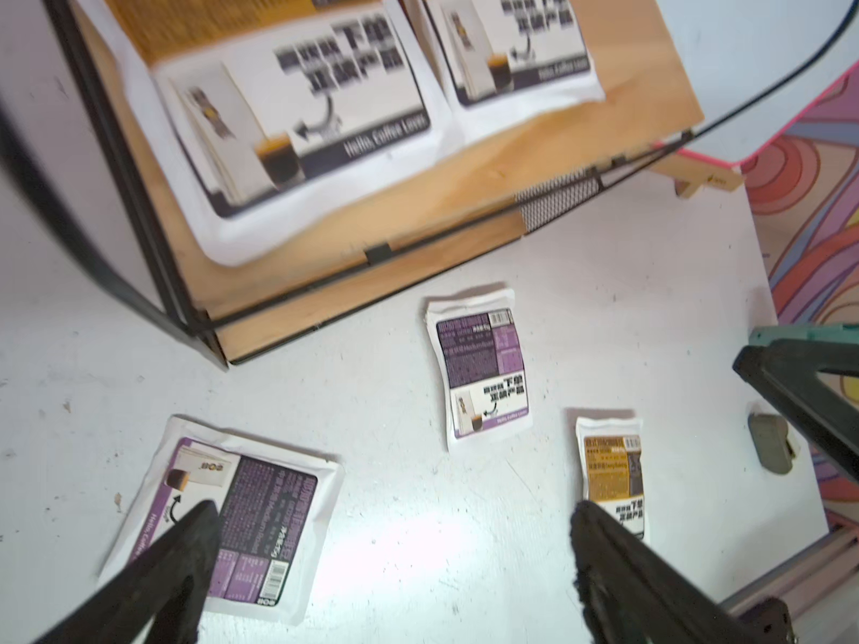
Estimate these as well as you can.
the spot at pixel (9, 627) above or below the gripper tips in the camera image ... below
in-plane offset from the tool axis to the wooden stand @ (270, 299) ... 40 millimetres to the left, 40 millimetres up
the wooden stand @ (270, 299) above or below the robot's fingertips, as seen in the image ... above
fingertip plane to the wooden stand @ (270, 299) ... 46 millimetres
